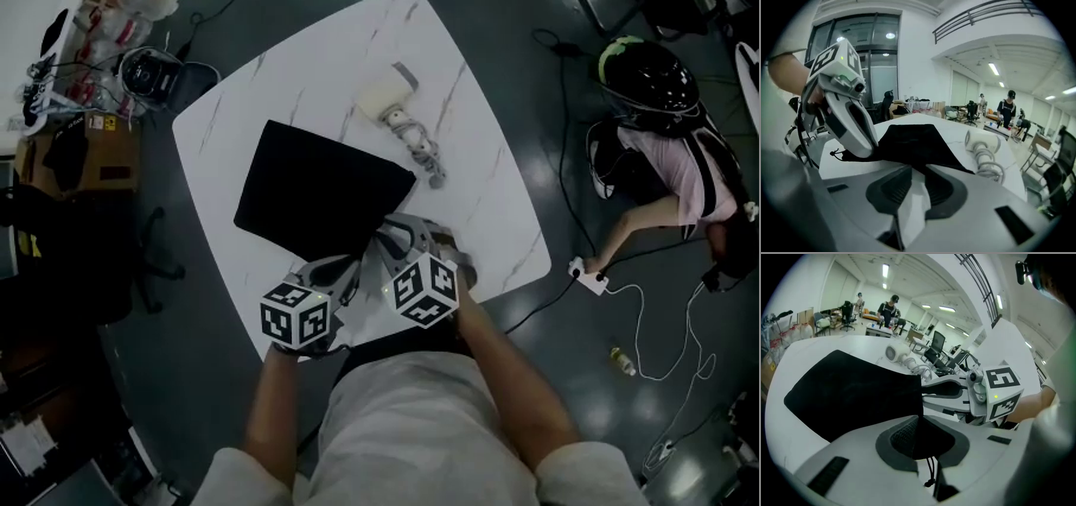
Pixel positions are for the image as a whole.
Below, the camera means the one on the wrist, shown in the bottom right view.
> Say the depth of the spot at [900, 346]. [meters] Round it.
0.30 meters
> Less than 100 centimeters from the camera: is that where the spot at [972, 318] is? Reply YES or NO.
NO
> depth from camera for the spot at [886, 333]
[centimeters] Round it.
146 centimeters
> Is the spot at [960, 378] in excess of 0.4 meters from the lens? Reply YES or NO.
NO
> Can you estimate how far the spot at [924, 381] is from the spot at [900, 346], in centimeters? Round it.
18 centimeters
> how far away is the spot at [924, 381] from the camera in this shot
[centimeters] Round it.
32 centimeters
